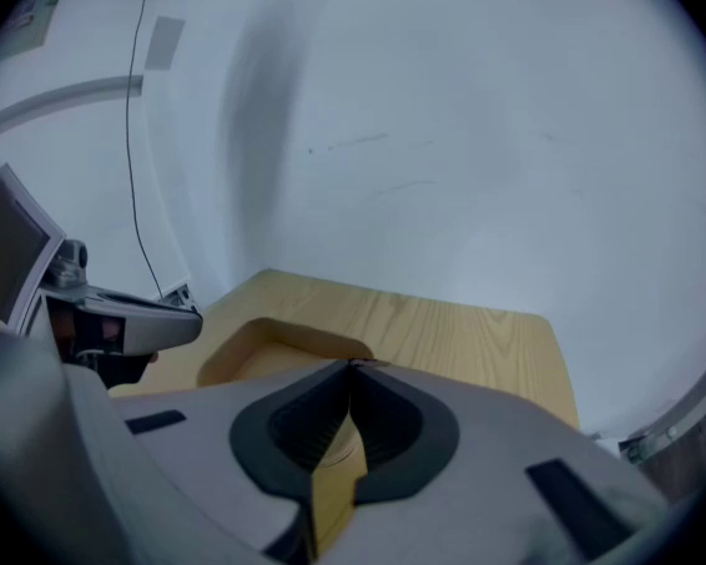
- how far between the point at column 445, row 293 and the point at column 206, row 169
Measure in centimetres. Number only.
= 65.0
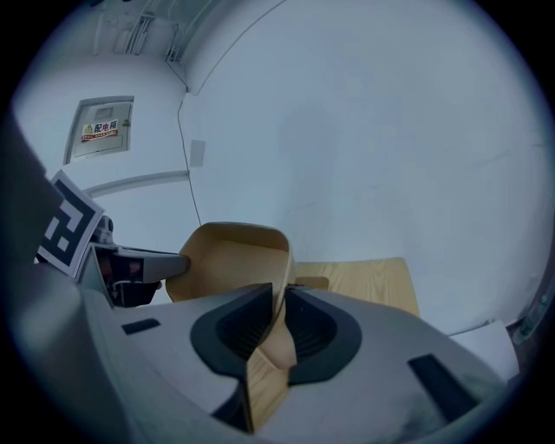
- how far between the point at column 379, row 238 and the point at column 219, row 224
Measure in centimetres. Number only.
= 45.4
